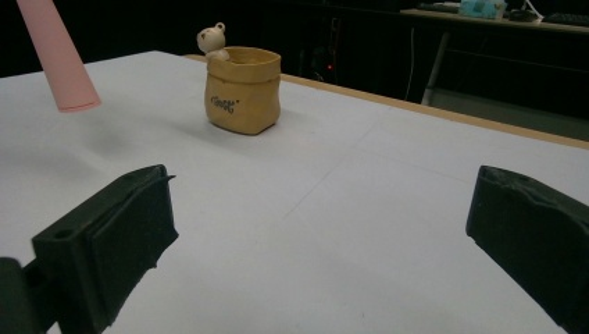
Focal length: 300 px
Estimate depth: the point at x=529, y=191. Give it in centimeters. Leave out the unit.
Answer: 7.3
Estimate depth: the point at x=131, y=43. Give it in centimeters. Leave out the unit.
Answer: 109.4
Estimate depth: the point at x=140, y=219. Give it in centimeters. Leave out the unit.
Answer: 7.2
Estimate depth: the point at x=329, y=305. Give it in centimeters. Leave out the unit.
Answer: 16.3
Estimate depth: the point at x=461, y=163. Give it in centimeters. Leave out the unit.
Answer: 30.0
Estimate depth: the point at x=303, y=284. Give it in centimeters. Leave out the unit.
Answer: 17.3
